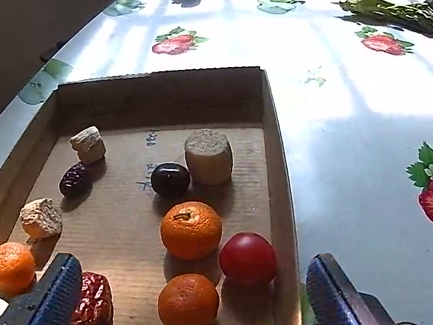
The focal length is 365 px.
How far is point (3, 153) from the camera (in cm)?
30.6
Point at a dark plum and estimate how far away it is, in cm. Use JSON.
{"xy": [171, 179], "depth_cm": 24.5}
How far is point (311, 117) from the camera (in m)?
0.306
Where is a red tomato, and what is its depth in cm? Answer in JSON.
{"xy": [248, 259], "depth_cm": 18.5}
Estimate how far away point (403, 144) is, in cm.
26.5
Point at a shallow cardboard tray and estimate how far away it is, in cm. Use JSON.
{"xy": [283, 176], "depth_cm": 21.7}
